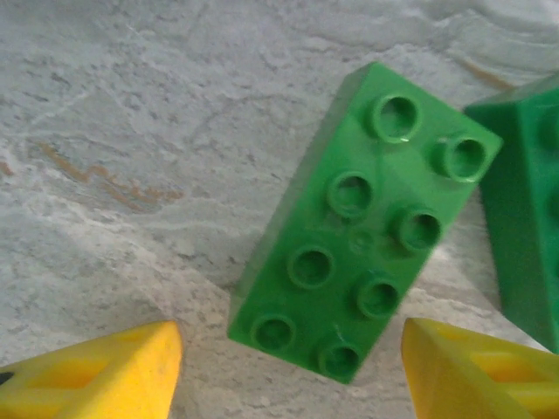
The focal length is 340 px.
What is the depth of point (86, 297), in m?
0.088
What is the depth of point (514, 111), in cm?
6.9
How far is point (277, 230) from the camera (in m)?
0.072
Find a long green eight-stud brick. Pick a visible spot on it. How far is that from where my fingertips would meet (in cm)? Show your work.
Where the fingertips would meet: at (288, 338), depth ≈ 9.3 cm
Long green eight-stud brick: at (395, 161), depth ≈ 6.6 cm
Forward = object depth - fingertip depth = 6.6 - 9.3 = -2.7 cm
Right of the fingertips ≈ 2.0 cm
Down from the fingertips ≈ -4.4 cm
Straight-line distance = sqrt(forward^2 + right^2 + down^2) = sqrt((-2.7)^2 + 2.0^2 + (-4.4)^2) = 5.5 cm
